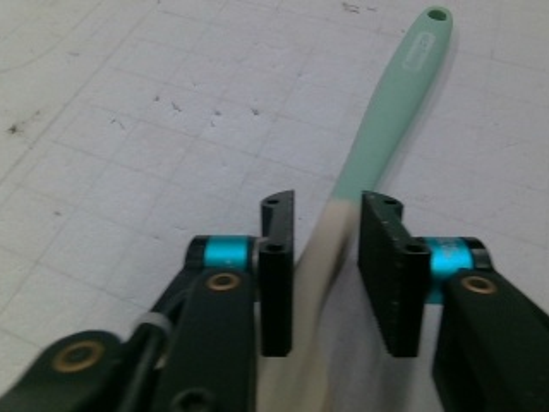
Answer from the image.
The surface at (481,261) vs the surface at (479,131): is the first one farther from the camera? Answer yes or no.

No

Checking: how far is the surface at (244,55) from my camera right now in inches? No need to be exact. Reply in plain English.

The surface at (244,55) sits about 6 inches away.

Tell me the distance from the viewpoint to the surface at (132,285). Answer in inches. No need to be exact. Reply in plain English.

I'd estimate 4 inches.

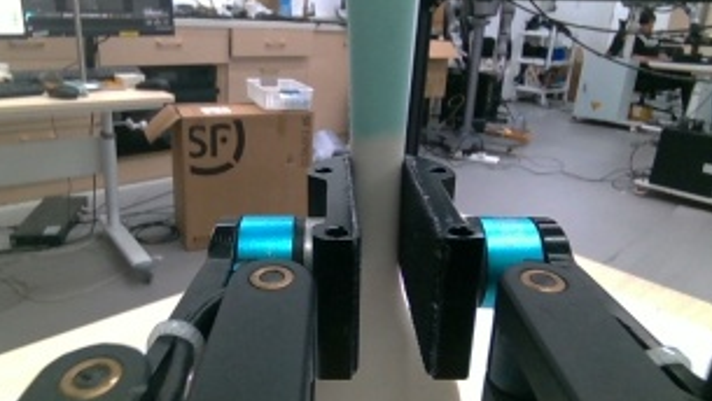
The surface at (281,362) vs the surface at (500,26): is the first one farther from the camera? Answer yes or no.

No

Checking: how far is the surface at (264,138) from my camera right now in inches? No need to be exact. Reply in plain English.

The surface at (264,138) sits about 75 inches away.

Tell me the distance from the viewpoint to the surface at (601,64). Answer in inches. No need to be exact. Reply in plain English.

I'd estimate 190 inches.

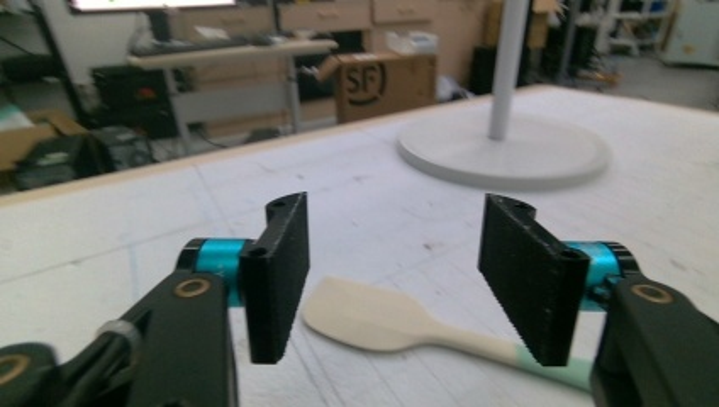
The surface at (34,329) vs the surface at (499,168): is the first one farther from the camera? Answer yes or no.

No

Checking: how far is the surface at (346,267) from my camera right now in inches? No need to be exact. Reply in plain English.

The surface at (346,267) sits about 9 inches away.

Tell me the distance from the viewpoint to the surface at (24,99). Answer in inches. No need to be exact. Reply in plain English.

I'd estimate 93 inches.

